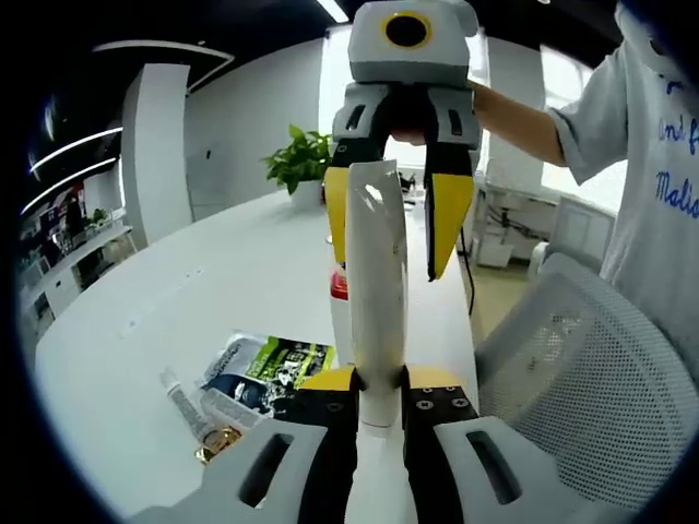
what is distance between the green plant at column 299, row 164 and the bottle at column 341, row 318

~32.9 inches

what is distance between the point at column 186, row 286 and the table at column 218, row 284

~3.7 inches

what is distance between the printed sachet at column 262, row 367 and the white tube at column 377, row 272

~9.3 inches

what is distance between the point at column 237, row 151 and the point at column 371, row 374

~117.8 inches

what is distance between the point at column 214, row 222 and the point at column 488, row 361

~43.5 inches

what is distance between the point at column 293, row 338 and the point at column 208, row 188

~125.3 inches

